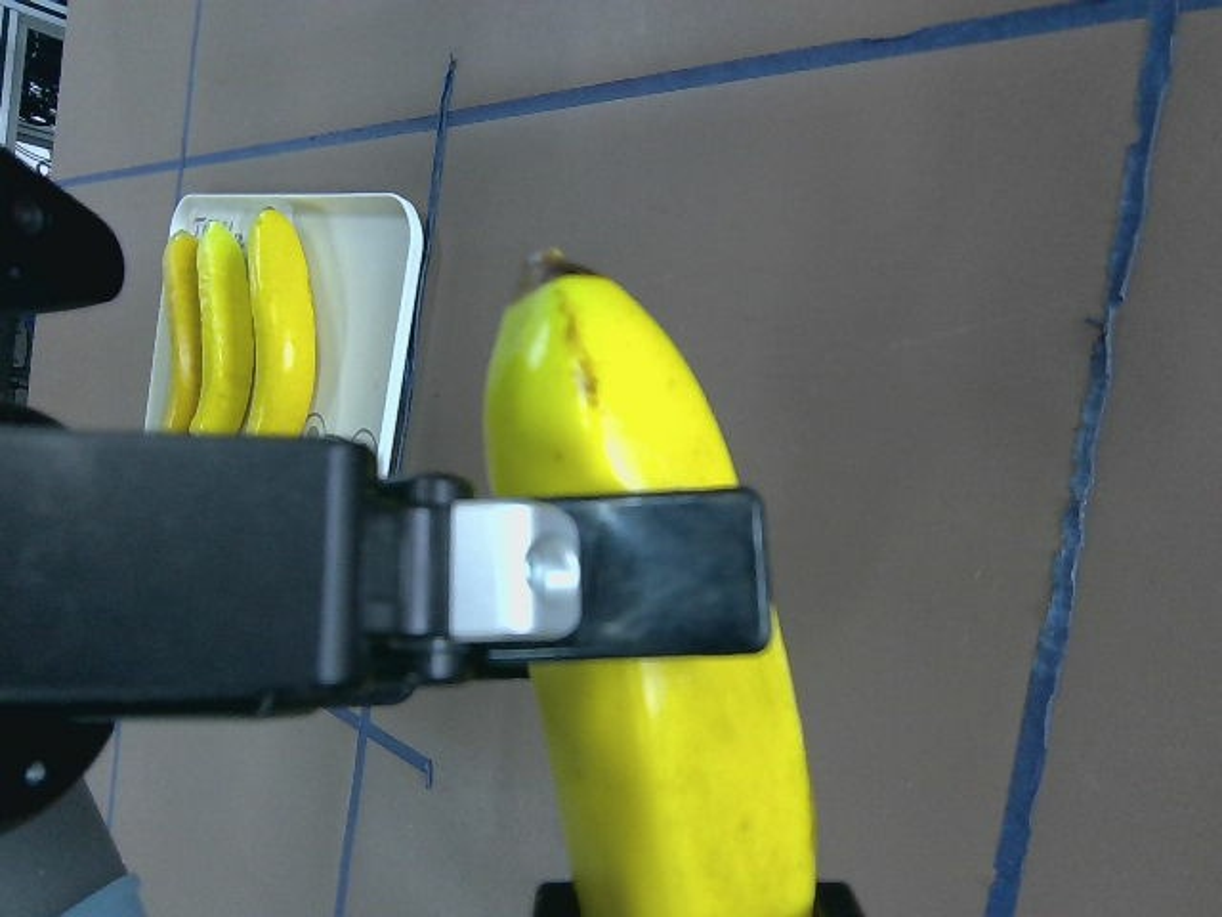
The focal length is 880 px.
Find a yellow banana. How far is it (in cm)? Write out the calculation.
Position in the image: (281, 300)
Edges: (255, 321), (314, 322)
Apparent size = sqrt((314 - 255)^2 + (322 - 321)^2) = 59 px
Actual size: about 4.5 cm
Depth = focal length * actual size / apparent size = 880 * 4.5 / 59 = 67.1 cm
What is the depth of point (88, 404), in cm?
95.8
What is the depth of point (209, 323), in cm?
69.4
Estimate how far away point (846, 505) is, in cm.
36.4
